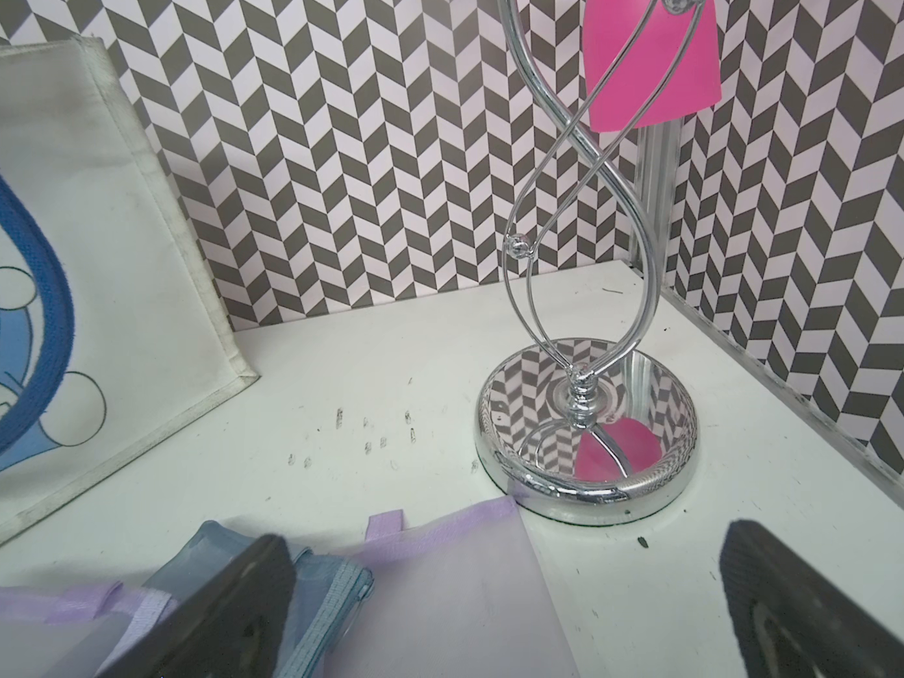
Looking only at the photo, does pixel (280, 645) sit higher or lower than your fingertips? lower
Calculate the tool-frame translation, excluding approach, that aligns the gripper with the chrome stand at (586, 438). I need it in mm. 63 right / 101 down
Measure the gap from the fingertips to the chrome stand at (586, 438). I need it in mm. 187
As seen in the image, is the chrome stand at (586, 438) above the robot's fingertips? yes
